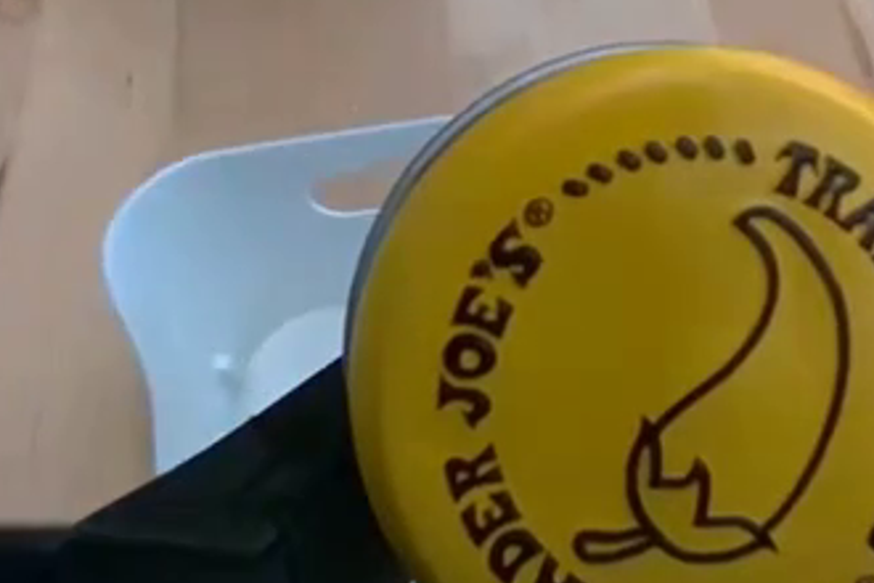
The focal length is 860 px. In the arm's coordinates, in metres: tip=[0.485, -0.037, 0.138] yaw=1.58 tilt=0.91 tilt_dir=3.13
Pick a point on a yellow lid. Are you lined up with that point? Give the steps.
Yellow lid: at (681, 343)
Going straight down, the gripper lands at: (615, 349)
Offset right in the picture ≈ 0.000 m
Offset up in the picture ≈ -0.016 m
Picture right, in the arm's axes = (cos(yaw), sin(yaw)) = (cos(1.58), sin(1.58)) = (-0.009, 1.000)
Picture up, in the arm's axes = (-sin(yaw), cos(yaw)) = (-1.000, -0.009)
Move = offset right × picture right + offset up × picture up = 0.000 × (-0.009, 1.000) + (-0.016) × (-1.000, -0.009) = (0.016, 0.000) m
New position = tip + move = (0.485, -0.037) + (0.016, 0.000) = (0.501, -0.037) m
Length of the move = √(0.016² + 0.000²) = 0.016 m
Lined up (within 0.02 m)? 0.016 < 0.02, so yes
